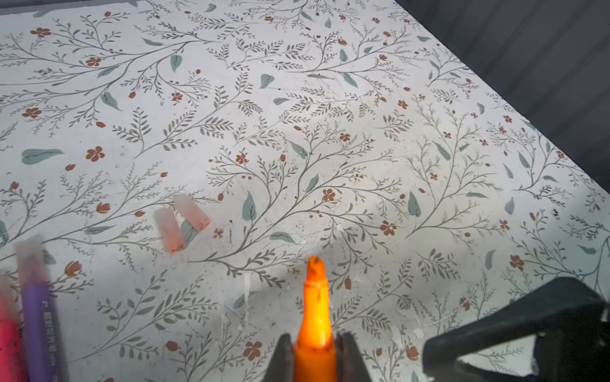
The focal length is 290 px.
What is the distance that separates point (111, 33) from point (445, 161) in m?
0.48

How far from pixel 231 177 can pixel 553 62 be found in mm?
558

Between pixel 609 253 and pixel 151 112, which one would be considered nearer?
pixel 151 112

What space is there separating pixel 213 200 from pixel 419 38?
0.49 m

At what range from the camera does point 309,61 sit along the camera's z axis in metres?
0.44

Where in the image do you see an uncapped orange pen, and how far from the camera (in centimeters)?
[315, 311], 9.1 centimeters

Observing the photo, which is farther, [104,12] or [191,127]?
[104,12]

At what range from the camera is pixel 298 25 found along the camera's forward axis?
483 mm

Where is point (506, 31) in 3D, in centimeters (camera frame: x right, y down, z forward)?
(37.1, -27.5, 51.1)

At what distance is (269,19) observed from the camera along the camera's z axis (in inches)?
18.60

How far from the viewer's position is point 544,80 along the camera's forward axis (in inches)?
19.23

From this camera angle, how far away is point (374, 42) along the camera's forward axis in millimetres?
507

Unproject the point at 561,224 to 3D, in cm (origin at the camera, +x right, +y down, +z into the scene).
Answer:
(34.9, 4.2, 38.0)

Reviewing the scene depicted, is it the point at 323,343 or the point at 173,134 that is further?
the point at 173,134

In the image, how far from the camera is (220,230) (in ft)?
0.93

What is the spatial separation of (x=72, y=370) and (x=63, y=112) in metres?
0.24

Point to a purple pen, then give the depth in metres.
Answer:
[42, 329], 0.211 metres

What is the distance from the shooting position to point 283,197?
316 millimetres

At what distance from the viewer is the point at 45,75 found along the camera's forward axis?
1.082 ft
